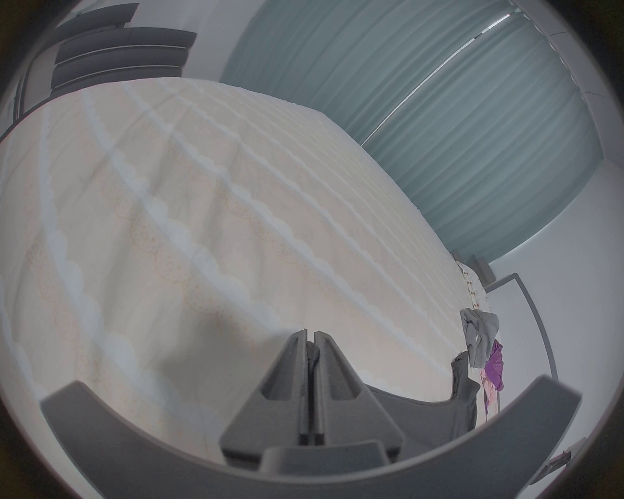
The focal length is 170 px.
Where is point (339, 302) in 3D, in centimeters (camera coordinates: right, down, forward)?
(2.8, 5.2, 16.0)

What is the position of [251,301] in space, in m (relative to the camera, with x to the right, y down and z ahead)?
(-0.042, 0.037, 0.112)

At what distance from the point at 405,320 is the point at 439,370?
139 mm

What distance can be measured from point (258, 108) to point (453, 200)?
1.522m

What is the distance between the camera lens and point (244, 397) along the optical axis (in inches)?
3.01

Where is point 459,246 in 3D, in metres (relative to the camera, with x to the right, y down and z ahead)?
(1.430, -0.028, 1.294)

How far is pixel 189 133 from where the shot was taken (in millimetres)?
153

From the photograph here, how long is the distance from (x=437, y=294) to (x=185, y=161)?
1.804 feet

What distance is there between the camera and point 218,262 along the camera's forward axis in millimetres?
111

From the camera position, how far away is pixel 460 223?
1.174 metres

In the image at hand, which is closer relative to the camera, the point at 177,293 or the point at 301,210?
the point at 177,293

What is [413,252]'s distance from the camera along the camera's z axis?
1.292 feet

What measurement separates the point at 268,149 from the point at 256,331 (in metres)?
0.247

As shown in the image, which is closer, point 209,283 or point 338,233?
point 209,283

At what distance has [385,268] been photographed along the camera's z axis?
253 mm

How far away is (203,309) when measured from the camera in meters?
0.091

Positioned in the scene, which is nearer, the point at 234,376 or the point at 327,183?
the point at 234,376

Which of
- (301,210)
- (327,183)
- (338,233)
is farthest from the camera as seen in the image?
(327,183)

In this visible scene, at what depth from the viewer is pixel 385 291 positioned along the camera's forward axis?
0.219 meters

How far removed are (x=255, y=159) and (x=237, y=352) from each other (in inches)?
8.49

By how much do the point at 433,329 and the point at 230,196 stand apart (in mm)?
388

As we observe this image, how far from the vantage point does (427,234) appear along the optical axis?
70.8 centimetres

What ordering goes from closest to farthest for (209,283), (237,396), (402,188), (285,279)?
(237,396)
(209,283)
(285,279)
(402,188)
